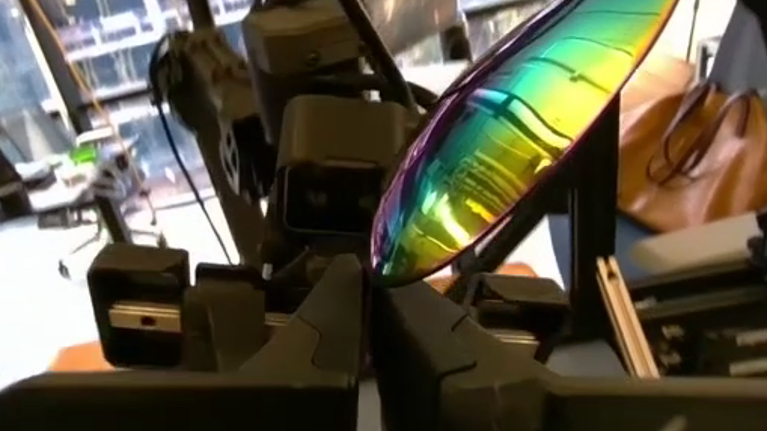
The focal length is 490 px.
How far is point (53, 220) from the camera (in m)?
2.77
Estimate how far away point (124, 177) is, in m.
2.13
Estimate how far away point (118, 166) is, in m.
2.12
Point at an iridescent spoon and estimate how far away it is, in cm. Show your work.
Position in the image: (519, 109)
Opposite edges: (477, 63), (568, 151)
Span in pixels = √((568 − 477)² + (151 − 63)²) = 127 px
Actual span ≈ 2.1 cm
Depth = focal length × actual span ÷ span in pixels = 490 × 2.1 ÷ 127 = 8.1 cm
